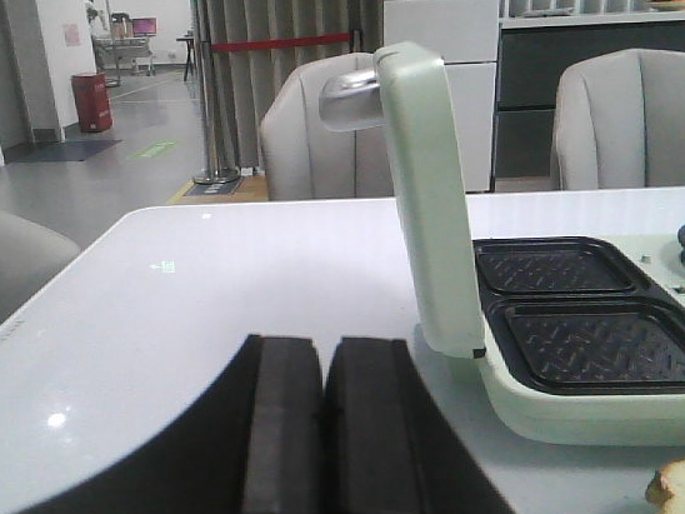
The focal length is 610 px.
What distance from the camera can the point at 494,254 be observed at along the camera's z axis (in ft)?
1.835

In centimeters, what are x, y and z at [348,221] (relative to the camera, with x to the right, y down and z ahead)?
(0.8, -4.8, 83.2)

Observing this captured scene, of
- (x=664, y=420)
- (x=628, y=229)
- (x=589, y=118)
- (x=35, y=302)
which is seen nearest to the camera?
(x=664, y=420)

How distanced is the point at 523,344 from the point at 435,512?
1.164 ft

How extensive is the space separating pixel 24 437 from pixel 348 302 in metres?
0.300

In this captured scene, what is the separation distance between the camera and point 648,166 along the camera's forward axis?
135.6 cm

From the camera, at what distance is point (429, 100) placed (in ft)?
0.964

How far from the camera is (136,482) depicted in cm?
7.1

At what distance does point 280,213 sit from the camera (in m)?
0.881

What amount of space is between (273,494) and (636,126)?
4.768 ft

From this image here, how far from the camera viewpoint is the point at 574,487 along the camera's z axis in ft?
1.200

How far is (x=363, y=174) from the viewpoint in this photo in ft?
5.382

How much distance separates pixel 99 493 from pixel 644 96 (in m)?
1.493

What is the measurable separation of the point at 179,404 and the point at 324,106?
0.248 m

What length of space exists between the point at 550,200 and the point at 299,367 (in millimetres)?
835

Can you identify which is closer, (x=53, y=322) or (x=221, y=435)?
(x=221, y=435)

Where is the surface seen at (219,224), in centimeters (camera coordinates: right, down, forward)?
(-17.1, -4.5, 84.5)

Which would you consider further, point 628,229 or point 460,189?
point 628,229

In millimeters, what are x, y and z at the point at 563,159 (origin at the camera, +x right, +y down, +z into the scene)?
(445, -197, 1250)

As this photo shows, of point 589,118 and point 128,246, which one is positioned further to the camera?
point 589,118

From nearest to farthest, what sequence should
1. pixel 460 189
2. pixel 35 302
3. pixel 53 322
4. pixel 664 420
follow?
pixel 460 189 → pixel 664 420 → pixel 53 322 → pixel 35 302

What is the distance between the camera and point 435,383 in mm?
467

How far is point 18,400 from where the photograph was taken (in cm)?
47.0
